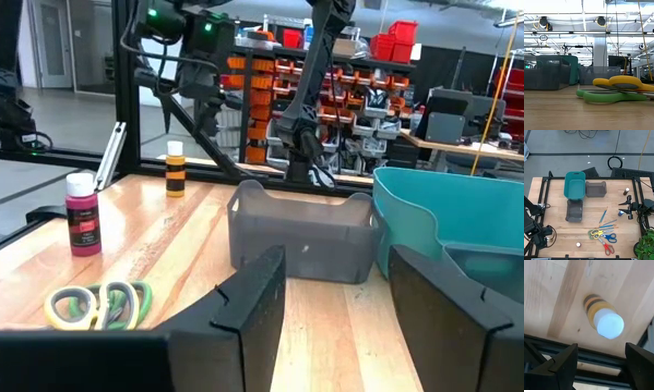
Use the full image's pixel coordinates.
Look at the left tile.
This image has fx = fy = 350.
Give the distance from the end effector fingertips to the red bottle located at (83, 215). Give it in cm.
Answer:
40.9 cm.
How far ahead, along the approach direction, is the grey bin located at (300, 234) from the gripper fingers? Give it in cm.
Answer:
27.7 cm.
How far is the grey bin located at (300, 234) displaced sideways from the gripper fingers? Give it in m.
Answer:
0.013 m left.
